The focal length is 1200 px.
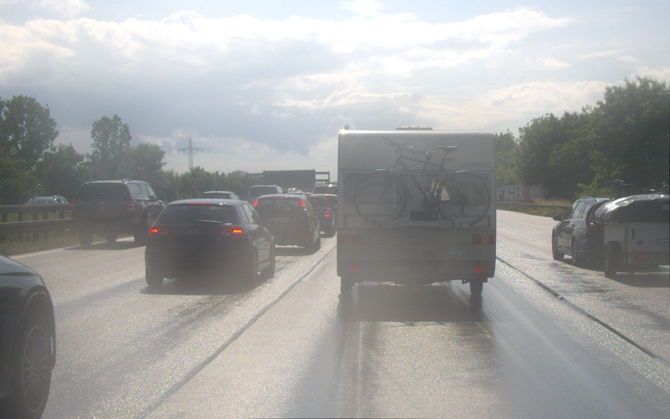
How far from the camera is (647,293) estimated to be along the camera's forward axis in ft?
60.0

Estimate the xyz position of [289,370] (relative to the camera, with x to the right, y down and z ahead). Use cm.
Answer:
(-37, 140, 1020)

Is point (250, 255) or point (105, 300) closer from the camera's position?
point (105, 300)

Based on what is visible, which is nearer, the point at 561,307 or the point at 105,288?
the point at 561,307

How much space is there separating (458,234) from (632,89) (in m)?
66.9

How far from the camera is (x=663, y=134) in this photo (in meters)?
74.9

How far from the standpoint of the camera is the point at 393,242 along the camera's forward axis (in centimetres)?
1577

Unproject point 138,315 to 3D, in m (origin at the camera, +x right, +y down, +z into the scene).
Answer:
(-2.37, 1.34, 14.60)

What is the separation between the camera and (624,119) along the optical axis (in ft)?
253

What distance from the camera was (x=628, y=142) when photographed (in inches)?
3014

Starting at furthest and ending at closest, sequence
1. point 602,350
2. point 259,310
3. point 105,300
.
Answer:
point 105,300
point 259,310
point 602,350

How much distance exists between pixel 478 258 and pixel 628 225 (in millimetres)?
5387

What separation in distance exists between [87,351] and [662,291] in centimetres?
1074

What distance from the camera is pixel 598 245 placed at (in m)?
23.5

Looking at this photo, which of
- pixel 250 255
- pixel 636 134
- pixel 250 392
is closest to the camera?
pixel 250 392

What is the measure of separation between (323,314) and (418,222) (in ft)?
6.01

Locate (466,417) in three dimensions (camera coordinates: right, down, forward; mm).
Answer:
(909, 1440, 8160)

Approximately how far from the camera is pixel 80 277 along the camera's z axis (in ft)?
68.7

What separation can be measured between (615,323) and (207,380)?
632cm

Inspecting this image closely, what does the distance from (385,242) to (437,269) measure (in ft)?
2.56

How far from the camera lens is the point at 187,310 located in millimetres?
15381

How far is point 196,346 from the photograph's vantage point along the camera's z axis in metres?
11.7
